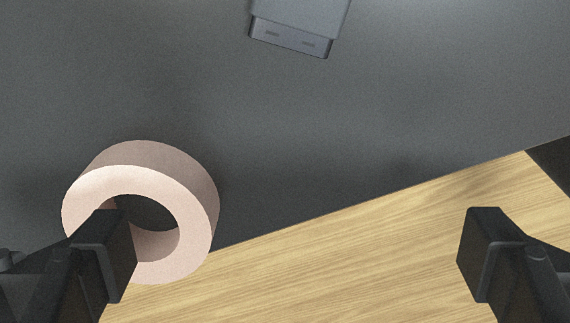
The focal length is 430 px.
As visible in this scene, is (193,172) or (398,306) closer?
(193,172)

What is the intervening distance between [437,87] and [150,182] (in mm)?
106

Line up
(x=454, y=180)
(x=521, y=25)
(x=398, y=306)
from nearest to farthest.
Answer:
1. (x=521, y=25)
2. (x=454, y=180)
3. (x=398, y=306)

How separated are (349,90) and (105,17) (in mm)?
85

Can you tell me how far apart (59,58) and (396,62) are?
11.6 cm

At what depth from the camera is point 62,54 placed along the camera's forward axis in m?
0.15

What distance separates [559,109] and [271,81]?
0.336 ft

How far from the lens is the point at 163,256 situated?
170 millimetres

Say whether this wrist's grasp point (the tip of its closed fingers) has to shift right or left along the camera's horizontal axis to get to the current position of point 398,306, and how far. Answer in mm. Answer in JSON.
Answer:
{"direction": "right", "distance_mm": 334}

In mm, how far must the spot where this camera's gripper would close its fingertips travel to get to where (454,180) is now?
1035

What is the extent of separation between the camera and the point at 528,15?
139 mm

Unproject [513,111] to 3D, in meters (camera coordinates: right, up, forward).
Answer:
(0.081, 0.018, 0.155)

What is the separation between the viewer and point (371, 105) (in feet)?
0.51

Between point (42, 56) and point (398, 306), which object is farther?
point (398, 306)

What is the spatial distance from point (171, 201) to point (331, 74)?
0.236 ft

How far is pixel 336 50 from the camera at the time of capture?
0.480ft

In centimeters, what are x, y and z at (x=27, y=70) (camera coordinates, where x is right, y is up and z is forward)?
(-9.1, 3.2, 15.3)

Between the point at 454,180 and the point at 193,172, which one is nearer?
the point at 193,172

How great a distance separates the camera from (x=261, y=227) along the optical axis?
7.24 inches

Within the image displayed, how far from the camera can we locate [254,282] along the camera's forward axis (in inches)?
49.78

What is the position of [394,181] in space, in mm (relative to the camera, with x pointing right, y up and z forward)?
(43, -8, 171)

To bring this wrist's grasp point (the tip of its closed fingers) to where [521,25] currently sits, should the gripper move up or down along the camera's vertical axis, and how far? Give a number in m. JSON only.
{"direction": "up", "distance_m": 0.066}

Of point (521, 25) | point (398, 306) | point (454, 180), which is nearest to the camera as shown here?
point (521, 25)

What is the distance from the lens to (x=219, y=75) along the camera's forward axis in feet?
0.50

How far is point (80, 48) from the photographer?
5.86 inches

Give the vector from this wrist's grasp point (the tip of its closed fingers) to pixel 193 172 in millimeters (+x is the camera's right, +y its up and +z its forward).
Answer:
(-37, 18, 36)

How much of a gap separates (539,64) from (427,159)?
0.05 metres
